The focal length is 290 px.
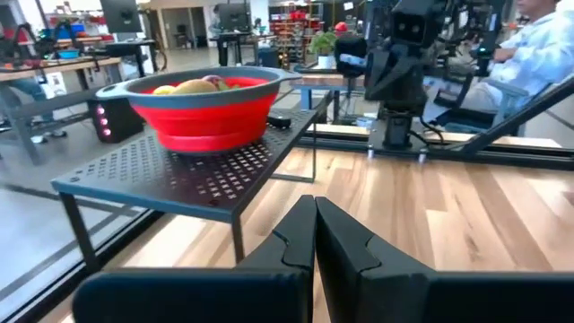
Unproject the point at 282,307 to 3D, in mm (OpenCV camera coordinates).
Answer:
(-1, 18, 35)

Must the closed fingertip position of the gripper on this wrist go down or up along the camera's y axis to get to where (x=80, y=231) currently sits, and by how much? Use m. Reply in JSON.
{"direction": "down", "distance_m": 0.060}

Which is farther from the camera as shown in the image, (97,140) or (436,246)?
(97,140)

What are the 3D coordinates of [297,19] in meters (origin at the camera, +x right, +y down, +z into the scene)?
(0.130, -2.228, 4.466)

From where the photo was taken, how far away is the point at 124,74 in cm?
355.2

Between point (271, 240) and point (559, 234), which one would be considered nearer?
point (271, 240)

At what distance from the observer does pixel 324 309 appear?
1.012 ft

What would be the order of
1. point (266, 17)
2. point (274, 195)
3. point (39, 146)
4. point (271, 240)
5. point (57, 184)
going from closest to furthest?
point (271, 240), point (57, 184), point (274, 195), point (39, 146), point (266, 17)

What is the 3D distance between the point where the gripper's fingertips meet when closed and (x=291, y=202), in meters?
0.394

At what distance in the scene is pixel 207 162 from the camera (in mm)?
332

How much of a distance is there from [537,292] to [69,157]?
3.441 m

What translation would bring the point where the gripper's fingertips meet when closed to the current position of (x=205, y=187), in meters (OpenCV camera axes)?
(-0.090, 0.004, 0.170)

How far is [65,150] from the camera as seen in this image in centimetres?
290.9

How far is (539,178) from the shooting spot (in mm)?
540

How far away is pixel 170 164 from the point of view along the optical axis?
13.07 inches

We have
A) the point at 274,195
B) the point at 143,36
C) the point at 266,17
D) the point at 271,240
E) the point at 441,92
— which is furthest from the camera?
the point at 266,17

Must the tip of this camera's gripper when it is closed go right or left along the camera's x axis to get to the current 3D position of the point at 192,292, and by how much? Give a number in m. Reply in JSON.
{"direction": "left", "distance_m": 0.022}

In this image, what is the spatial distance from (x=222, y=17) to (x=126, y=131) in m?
2.136

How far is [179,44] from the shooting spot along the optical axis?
4.444 meters

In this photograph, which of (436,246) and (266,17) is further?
(266,17)

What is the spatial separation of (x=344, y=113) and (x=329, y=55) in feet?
3.969

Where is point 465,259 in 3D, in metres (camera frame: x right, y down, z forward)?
(0.223, 0.121, 0.363)

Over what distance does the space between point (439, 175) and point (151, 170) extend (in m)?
0.510

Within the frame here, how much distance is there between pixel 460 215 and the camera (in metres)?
0.446

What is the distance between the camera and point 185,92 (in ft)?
1.033

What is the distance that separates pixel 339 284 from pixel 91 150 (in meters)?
3.452

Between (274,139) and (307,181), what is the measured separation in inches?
7.40
